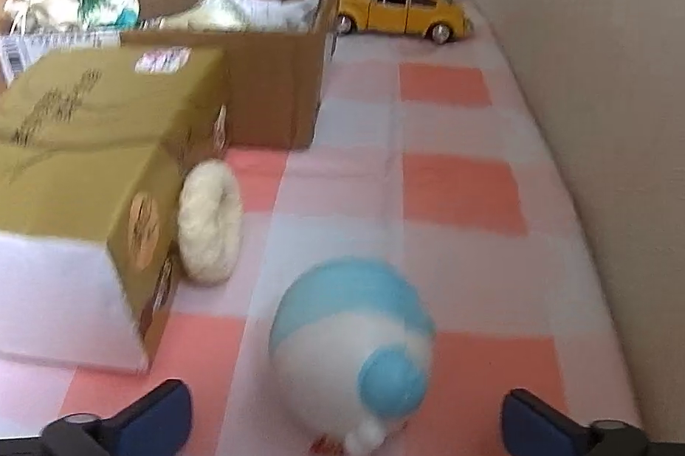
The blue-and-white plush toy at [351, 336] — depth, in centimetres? The blue-and-white plush toy at [351, 336] sits about 13.3 centimetres away.
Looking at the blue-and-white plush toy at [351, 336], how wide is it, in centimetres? Around 4.4 centimetres across.
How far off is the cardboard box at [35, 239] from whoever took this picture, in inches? Roughly 5.2 inches from the viewpoint.
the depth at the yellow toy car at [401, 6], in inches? I'd estimate 15.0 inches.
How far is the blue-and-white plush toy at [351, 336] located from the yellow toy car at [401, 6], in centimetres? That's roughly 32.7 centimetres.
